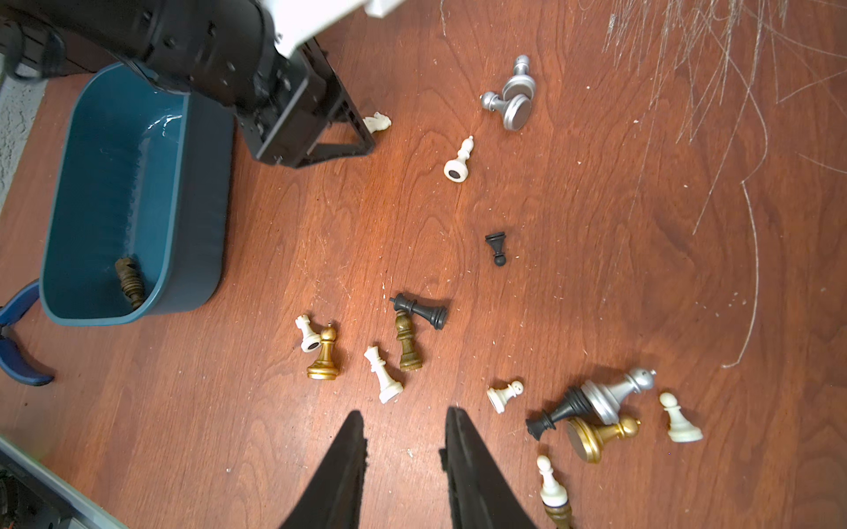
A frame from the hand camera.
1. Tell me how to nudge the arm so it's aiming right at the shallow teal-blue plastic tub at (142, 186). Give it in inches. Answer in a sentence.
Adjust 12.5 in left and 0.2 in up.
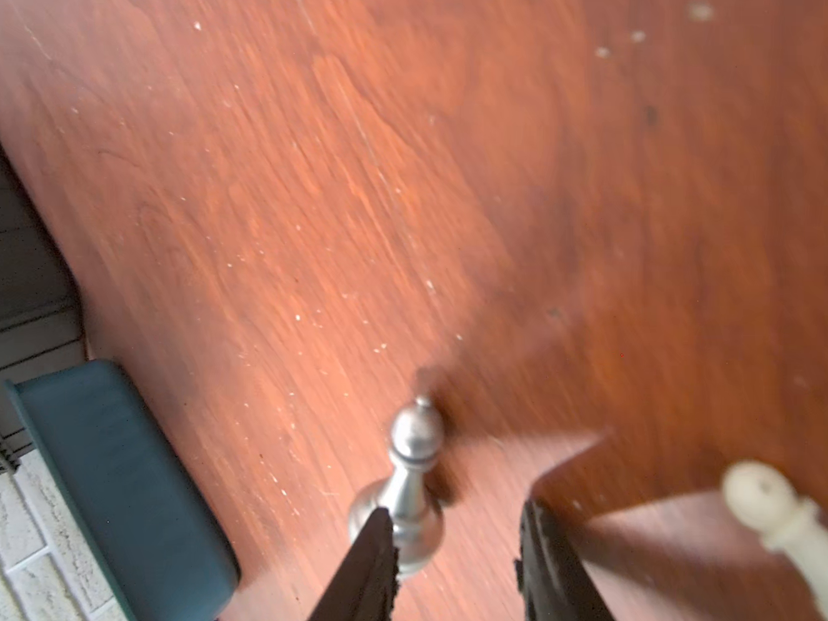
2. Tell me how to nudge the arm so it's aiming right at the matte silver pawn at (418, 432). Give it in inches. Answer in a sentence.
Adjust 0.4 in left and 0.8 in up.
